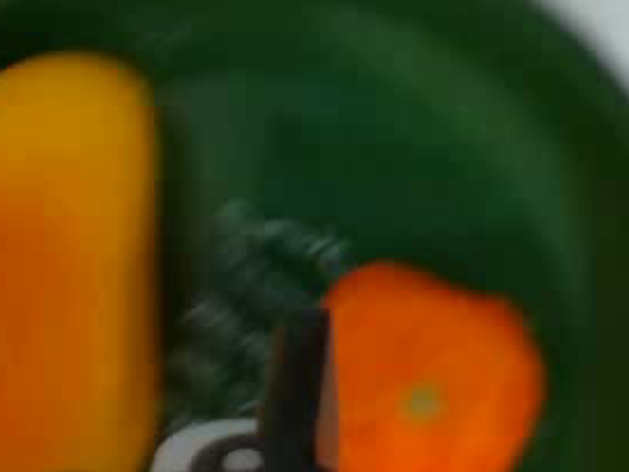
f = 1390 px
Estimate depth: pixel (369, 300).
0.322 meters or so.
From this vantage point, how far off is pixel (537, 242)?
Close to 0.348 meters.
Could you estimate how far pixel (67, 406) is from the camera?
Looks like 0.313 meters.
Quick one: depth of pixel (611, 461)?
Depth: 0.344 meters.
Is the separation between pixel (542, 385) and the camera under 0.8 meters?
yep
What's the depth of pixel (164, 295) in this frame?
That's 0.357 meters.
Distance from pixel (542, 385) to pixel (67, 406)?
They're about 0.116 meters apart.
